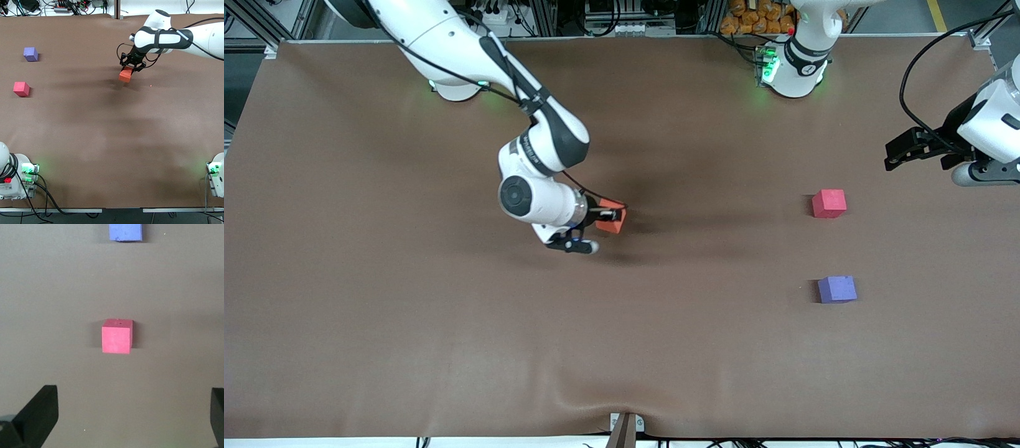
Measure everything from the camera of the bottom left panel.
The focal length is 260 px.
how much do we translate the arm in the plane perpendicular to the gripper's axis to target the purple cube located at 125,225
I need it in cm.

The offset is 3.9 centimetres to the left and 18.3 centimetres up.

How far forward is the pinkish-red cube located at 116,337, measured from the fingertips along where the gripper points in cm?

38.6 centimetres or so.

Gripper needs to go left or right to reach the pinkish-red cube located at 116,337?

Hmm, left.

